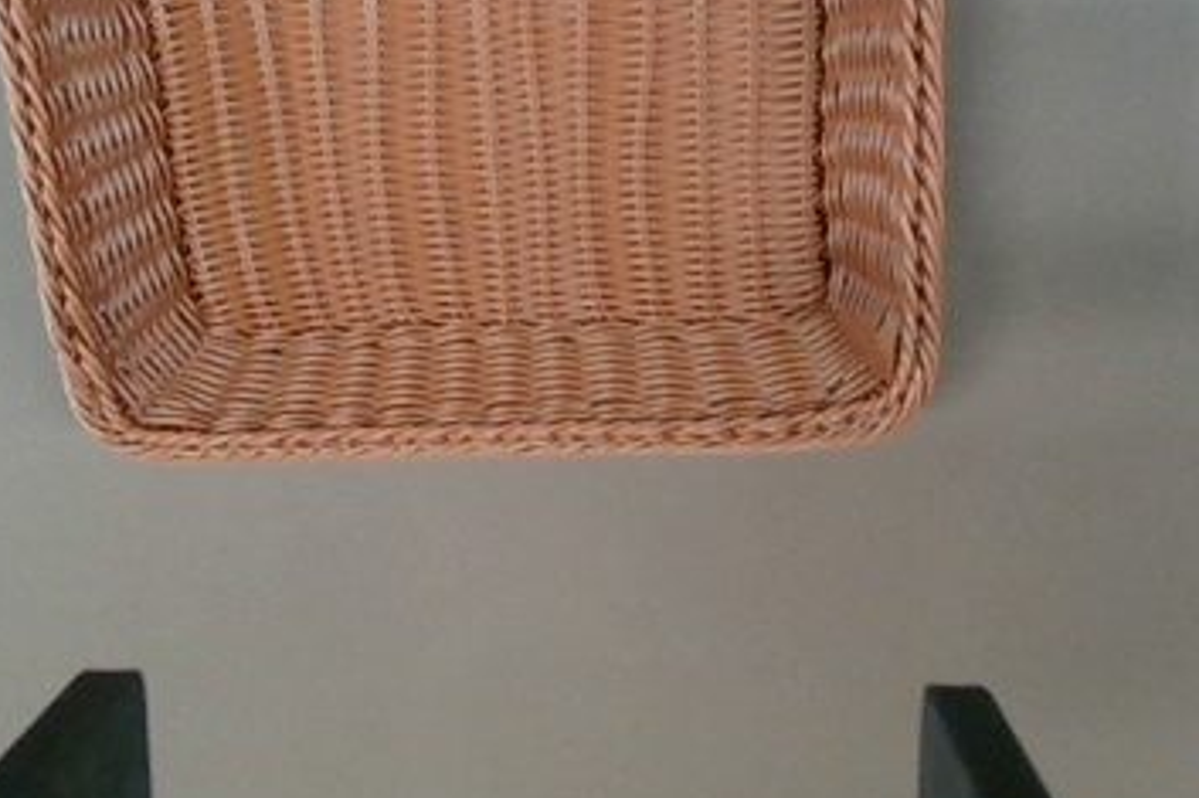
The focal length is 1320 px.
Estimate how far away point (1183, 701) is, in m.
0.61
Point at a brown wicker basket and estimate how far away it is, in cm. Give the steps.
Pixel: (453, 127)
Edges: (22, 154), (937, 107)
Apparent size = √((937 - 22)² + (154 - 107)²) = 916 px
Actual size ≈ 34.4 cm
Distance = focal length · actual size / apparent size = 1320 · 34.4 / 916 = 49.6 cm
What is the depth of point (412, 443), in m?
0.53
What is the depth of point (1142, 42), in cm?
53.1
